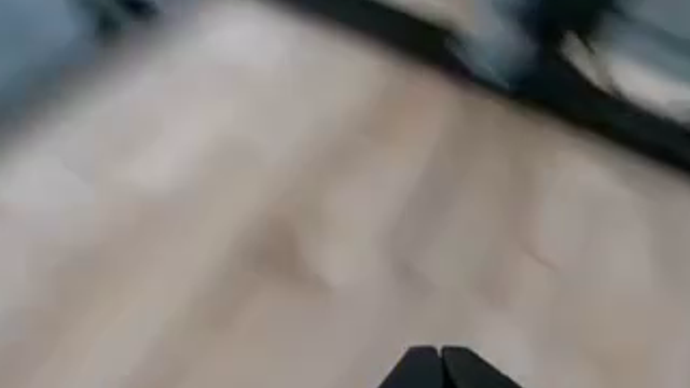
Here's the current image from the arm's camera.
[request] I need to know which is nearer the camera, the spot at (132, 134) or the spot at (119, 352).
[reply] The spot at (119, 352), it seems.
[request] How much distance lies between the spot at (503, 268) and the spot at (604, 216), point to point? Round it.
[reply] Best guess: 14 centimeters.
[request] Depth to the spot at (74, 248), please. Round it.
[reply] Roughly 50 centimeters from the viewpoint.
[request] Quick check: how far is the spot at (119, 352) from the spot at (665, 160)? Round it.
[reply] Roughly 56 centimeters.
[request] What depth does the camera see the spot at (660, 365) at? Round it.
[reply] Close to 52 centimeters.
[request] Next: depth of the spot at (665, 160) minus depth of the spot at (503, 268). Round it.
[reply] 14 centimeters farther.
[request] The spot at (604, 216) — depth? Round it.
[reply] Approximately 63 centimeters.
